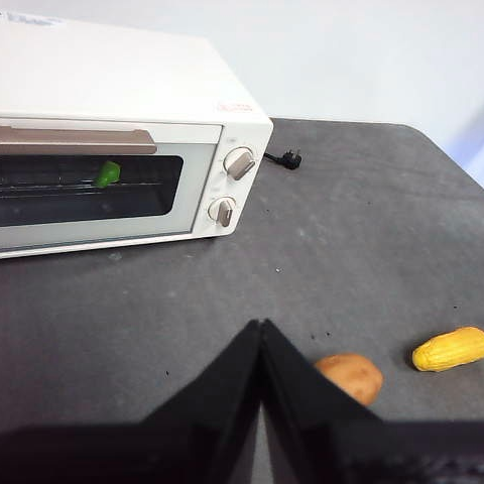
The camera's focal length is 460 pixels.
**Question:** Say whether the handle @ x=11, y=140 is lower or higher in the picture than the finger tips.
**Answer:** The handle @ x=11, y=140 is higher in the picture.

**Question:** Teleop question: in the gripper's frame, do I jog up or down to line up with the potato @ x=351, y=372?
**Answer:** Shift down.

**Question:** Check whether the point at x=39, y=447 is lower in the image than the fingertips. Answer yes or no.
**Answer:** Yes.

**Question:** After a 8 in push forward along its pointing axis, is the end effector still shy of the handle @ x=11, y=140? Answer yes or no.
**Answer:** Yes

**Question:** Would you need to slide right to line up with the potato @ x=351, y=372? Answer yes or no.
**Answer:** Yes

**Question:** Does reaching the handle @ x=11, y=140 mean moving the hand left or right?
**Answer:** The answer is left.

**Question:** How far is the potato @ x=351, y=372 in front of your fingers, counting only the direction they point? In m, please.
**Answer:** 0.299 m in the pointing direction.

